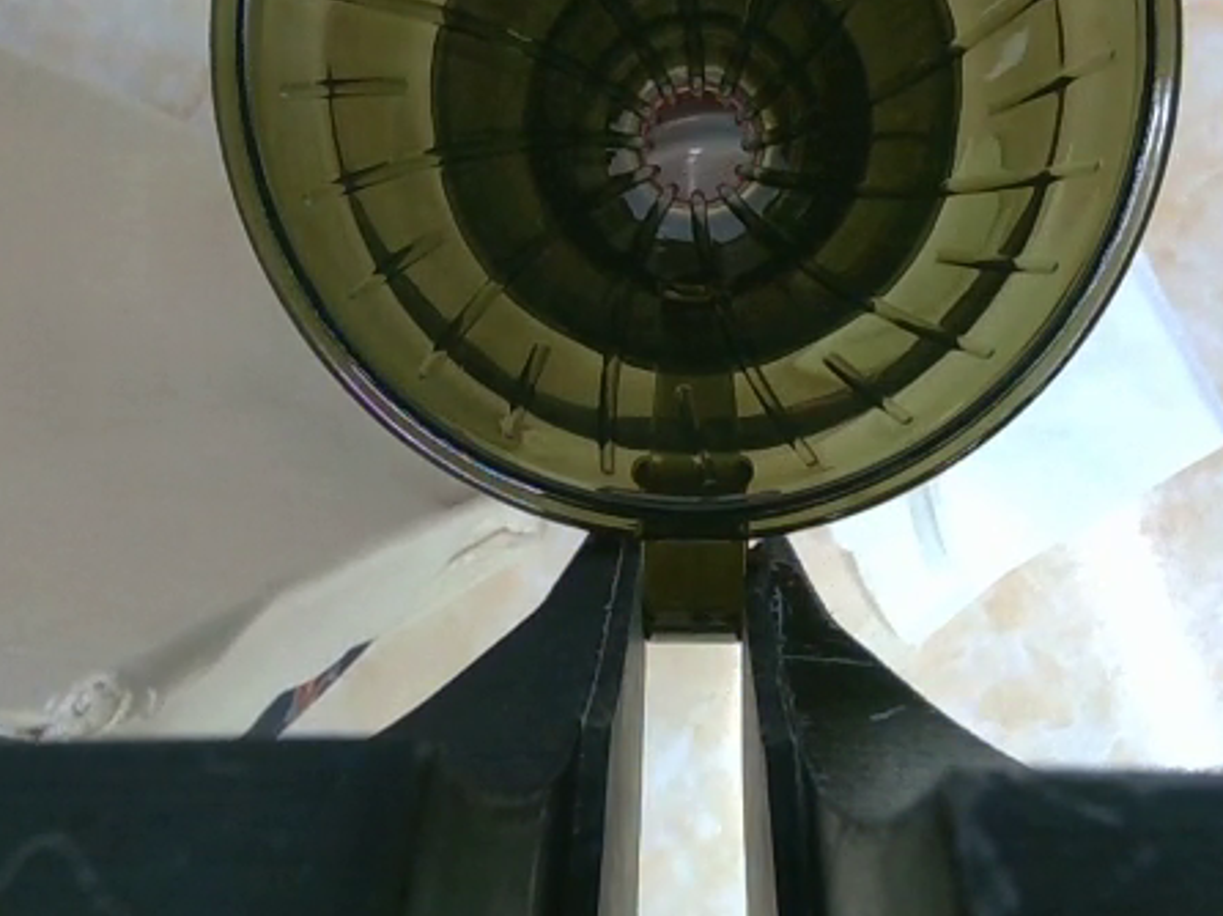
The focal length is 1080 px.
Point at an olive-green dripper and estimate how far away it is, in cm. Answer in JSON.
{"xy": [692, 113], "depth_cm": 17.9}
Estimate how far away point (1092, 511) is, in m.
0.371
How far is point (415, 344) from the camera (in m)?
0.128
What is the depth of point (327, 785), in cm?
3.4
